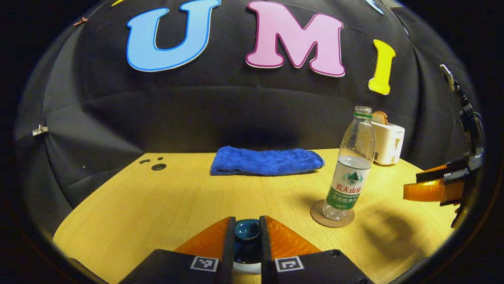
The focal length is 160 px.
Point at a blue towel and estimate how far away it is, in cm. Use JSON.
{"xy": [236, 161], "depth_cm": 46.7}
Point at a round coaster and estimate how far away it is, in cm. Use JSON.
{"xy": [327, 222], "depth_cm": 22.1}
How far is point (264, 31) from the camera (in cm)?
35.4
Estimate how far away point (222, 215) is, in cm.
26.9
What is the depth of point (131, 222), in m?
0.208
